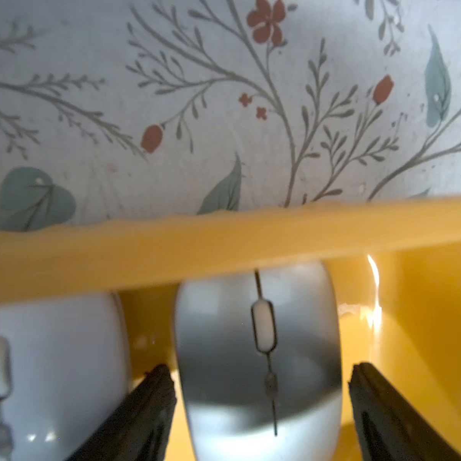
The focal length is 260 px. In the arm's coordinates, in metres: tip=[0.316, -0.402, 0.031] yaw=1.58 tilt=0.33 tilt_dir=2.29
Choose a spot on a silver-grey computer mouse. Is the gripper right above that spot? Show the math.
Silver-grey computer mouse: at (250, 359)
Where the gripper would land: (259, 376)
Gap right in the picture ~ -0.006 m
Gap up in the picture ~ 0.018 m
Picture right, in the arm's axes = (cos(yaw), sin(yaw)) = (cos(1.58), sin(1.58)) = (-0.009, 1.000)
Picture up, in the arm's axes = (-sin(yaw), cos(yaw)) = (-1.000, -0.009)
Move = gap right * picture right + gap up * picture up = -0.006 * (-0.009, 1.000) + 0.018 * (-1.000, -0.009) = (-0.018, -0.006) m
Target = tip + move = (0.316, -0.402) + (-0.018, -0.006) = (0.298, -0.408) m
Distance to move = sqrt((-0.018)**2 + (-0.006)**2) = 0.019 m
Lined up (within 0.02 m)? 0.019 < 0.02, so yes
